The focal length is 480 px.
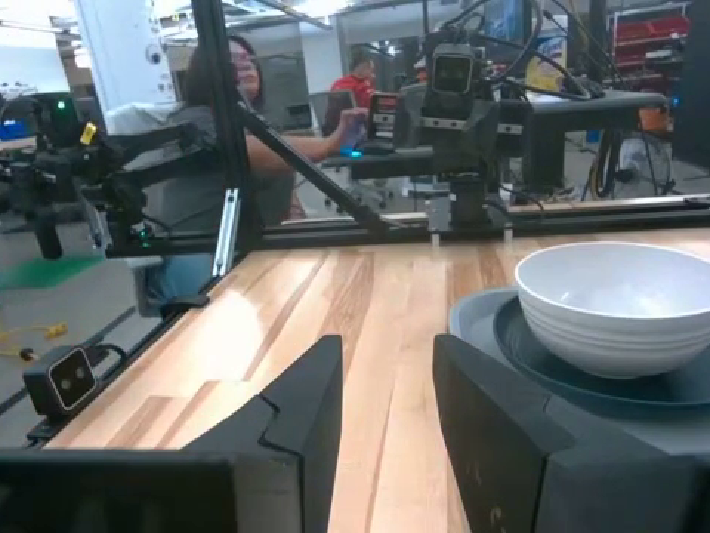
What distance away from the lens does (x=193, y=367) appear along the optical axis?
0.47m

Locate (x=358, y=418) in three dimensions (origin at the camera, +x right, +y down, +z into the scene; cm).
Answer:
(0.3, 11.7, 37.1)

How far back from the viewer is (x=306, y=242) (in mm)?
791

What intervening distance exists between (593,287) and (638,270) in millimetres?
39

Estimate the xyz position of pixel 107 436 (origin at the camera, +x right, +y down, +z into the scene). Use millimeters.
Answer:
(-200, 136, 379)

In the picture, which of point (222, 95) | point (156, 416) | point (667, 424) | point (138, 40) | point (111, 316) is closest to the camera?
point (667, 424)

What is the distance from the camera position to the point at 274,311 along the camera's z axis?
1.876 ft

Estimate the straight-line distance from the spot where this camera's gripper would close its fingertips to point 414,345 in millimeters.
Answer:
363

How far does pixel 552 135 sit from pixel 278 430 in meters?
1.21

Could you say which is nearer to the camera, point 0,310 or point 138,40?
point 0,310

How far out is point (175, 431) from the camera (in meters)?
0.38

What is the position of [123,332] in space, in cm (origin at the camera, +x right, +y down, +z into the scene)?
(-120.8, 34.4, 246.8)

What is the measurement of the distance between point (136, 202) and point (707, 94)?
4.44 metres

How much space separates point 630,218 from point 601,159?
88.9 cm

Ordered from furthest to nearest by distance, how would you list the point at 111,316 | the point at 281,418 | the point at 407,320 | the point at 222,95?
the point at 111,316
the point at 222,95
the point at 407,320
the point at 281,418

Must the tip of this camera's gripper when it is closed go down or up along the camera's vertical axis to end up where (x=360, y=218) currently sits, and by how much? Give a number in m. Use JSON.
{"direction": "up", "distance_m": 0.095}

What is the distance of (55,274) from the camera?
3.50 metres

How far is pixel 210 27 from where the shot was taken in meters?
0.69

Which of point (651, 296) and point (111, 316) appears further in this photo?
point (111, 316)

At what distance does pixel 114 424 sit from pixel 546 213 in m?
0.66

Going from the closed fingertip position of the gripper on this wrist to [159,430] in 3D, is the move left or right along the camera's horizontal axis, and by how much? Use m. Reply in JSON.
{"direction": "left", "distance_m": 0.164}

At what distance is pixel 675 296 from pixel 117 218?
2.670 feet

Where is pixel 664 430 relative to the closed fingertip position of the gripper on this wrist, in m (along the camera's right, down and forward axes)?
(0.199, 0.089, 0.214)

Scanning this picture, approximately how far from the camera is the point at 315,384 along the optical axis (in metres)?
0.08

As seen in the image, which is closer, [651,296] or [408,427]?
[408,427]

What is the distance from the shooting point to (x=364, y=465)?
32.3 centimetres

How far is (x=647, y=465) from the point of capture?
4.3 cm
